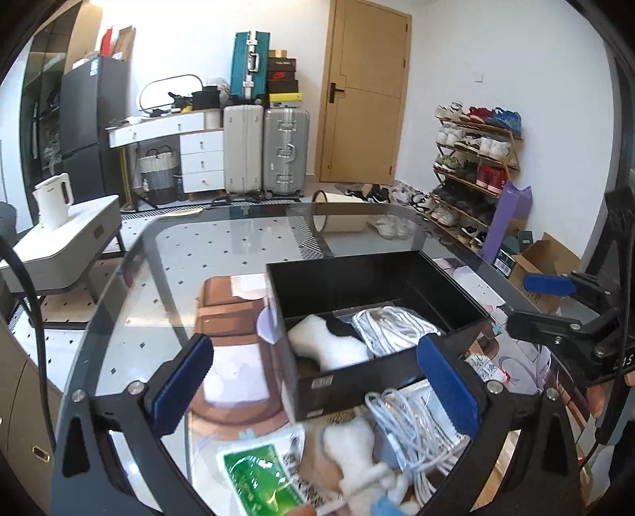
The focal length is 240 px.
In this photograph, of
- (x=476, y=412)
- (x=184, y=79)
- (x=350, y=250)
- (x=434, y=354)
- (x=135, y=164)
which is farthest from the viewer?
(x=135, y=164)

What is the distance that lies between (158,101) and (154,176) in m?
0.732

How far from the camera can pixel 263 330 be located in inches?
9.67

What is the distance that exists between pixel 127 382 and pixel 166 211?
182.5 centimetres

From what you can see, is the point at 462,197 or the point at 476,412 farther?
the point at 462,197

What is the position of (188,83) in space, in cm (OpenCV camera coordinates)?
(-109.9, -155.6, 146.0)

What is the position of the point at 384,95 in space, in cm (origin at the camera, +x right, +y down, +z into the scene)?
(71.4, -176.2, 203.5)

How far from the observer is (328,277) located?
242 mm

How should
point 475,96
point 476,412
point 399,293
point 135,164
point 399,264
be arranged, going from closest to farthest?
1. point 476,412
2. point 399,264
3. point 399,293
4. point 475,96
5. point 135,164

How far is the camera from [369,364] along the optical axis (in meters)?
0.138

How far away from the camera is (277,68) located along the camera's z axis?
147.2 cm

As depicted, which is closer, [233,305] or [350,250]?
[233,305]

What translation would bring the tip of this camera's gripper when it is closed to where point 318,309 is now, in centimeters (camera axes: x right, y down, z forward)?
(0.2, 1.4, 13.1)

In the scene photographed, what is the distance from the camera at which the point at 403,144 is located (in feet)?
7.707

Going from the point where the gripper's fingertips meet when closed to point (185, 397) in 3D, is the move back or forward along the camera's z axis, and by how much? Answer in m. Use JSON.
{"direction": "back", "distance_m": 0.058}

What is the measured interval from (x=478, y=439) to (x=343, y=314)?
22.7cm

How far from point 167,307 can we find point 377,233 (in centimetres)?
41.3

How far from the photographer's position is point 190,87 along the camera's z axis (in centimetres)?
148.5

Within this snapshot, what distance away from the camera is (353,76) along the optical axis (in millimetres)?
1858

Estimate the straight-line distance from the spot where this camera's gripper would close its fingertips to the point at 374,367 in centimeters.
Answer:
5.0

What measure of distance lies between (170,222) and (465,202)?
1.784 metres

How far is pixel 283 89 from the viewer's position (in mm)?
1552

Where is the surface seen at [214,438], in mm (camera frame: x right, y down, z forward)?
(-79, 134, 141)

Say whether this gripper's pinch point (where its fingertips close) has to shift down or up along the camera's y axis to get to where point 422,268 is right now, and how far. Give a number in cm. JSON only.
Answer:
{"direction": "up", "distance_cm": 3.0}

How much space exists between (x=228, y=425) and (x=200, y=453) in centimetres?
3.5

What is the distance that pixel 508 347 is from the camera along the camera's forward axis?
232mm

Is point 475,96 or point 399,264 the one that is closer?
point 399,264
